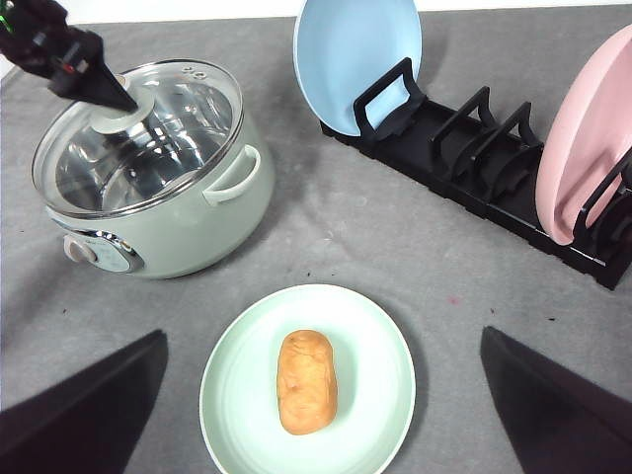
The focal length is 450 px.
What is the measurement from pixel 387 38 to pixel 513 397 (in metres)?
0.57

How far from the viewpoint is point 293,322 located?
462mm

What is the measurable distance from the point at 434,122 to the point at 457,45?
18.2cm

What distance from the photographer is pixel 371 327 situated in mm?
440

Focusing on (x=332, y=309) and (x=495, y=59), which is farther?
(x=495, y=59)

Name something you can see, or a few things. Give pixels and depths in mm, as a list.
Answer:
- potato [306,380]: 380 mm
- pink plate [592,138]: 447 mm
- blue plate [355,54]: 569 mm
- pale green plate [374,364]: 422 mm
- black dish rack [475,159]: 460 mm
- sage-green steamer [189,226]: 453 mm

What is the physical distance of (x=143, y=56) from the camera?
33.38 inches

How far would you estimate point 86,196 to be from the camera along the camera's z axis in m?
0.52

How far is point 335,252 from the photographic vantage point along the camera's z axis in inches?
20.23

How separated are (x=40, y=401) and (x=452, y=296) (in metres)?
0.42

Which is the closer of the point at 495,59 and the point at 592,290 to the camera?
the point at 592,290

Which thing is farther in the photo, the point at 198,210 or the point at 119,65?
the point at 119,65

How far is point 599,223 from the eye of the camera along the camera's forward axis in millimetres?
442

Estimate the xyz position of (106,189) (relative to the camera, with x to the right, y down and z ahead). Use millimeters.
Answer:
(-270, -57, 555)

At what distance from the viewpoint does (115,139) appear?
0.56m

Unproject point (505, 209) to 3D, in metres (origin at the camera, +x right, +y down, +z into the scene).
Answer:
(0.192, -0.027, 0.476)

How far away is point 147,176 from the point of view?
0.58 metres

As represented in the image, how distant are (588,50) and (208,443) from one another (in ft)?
2.25
